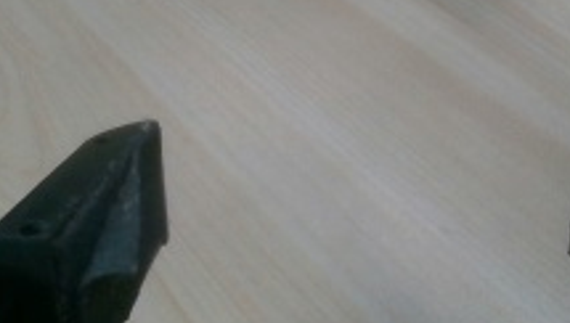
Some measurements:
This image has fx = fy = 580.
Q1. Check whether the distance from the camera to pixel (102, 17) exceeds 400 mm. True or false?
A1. False

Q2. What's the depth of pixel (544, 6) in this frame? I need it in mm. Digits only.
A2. 208

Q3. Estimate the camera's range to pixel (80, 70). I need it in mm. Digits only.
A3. 224

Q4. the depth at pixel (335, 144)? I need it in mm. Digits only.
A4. 191

